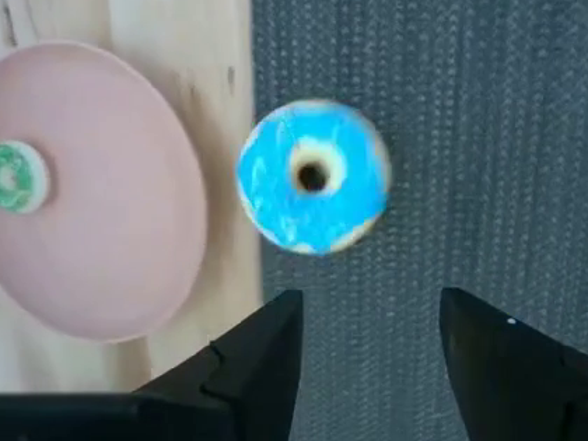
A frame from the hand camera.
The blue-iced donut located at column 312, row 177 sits 0.24 meters from the camera.
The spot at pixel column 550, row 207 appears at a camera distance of 0.23 meters.
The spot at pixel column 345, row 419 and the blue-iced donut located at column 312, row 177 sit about 0.17 meters from each other.
